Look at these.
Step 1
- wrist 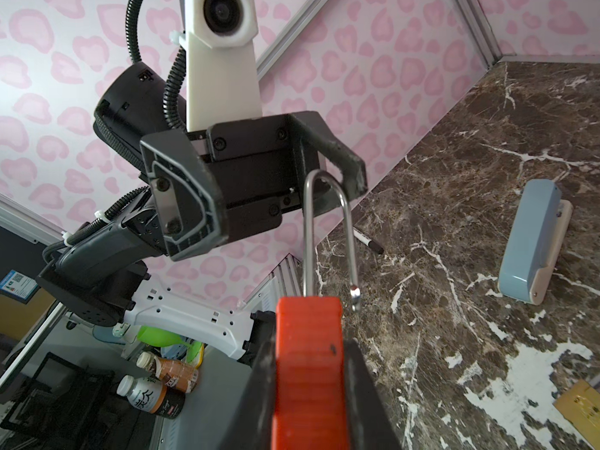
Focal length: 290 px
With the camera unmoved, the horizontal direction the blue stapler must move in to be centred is left.
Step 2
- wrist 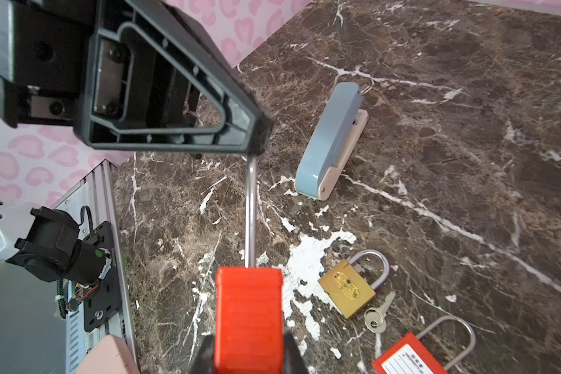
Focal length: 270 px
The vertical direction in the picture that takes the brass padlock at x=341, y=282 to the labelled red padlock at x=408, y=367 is down.
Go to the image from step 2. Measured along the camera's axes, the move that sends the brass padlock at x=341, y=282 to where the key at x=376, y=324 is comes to 29 millimetres right, 34 millimetres down and 18 millimetres back.
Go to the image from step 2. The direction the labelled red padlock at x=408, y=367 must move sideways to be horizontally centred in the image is left.
